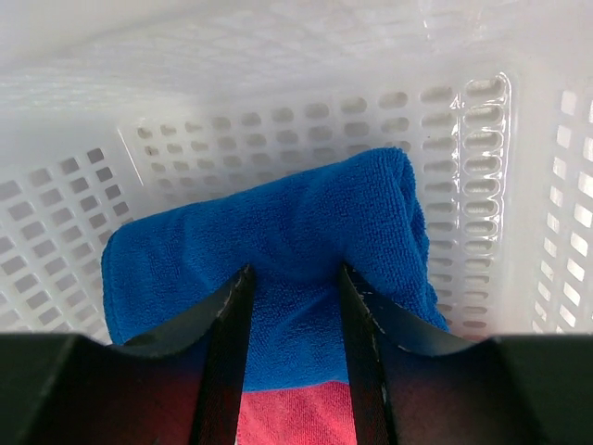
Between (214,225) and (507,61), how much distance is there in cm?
12.7

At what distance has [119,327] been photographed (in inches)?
7.01

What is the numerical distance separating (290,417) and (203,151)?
164 mm

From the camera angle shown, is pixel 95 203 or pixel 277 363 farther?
pixel 95 203

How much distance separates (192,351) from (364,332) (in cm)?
4.2

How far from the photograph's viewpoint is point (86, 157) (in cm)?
19.1

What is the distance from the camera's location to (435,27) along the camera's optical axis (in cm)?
12.7

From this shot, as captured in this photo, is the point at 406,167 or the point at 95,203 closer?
the point at 406,167

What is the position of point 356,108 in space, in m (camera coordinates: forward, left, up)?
(0.147, -0.020, 0.046)

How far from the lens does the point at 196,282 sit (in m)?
0.167

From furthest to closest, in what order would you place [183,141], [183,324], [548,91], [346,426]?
[346,426] > [183,141] > [548,91] > [183,324]

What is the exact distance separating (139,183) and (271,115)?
0.099 metres

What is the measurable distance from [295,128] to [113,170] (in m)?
0.112

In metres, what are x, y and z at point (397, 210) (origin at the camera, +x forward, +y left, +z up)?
(0.138, -0.034, 0.005)

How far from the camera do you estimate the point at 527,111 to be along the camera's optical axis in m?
0.131

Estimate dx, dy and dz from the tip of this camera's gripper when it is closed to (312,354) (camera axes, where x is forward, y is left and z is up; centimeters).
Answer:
(0.1, -0.5, -3.6)

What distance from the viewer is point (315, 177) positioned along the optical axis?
154mm

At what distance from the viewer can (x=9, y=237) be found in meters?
0.176

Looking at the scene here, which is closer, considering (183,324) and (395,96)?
(183,324)

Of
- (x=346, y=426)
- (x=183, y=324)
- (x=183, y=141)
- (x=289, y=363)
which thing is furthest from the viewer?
(x=346, y=426)

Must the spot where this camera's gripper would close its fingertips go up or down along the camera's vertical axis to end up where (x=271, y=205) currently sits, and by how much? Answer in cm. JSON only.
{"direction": "up", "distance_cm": 2.5}

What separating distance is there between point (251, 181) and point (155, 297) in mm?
72

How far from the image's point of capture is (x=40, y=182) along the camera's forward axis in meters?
0.177

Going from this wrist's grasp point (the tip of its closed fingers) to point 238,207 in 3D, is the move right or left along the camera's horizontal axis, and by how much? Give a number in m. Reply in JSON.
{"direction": "left", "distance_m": 0.027}

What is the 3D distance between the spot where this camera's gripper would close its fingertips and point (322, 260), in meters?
0.010

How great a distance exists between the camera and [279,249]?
0.154m

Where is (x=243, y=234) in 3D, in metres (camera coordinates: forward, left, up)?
(0.157, 0.026, -0.004)
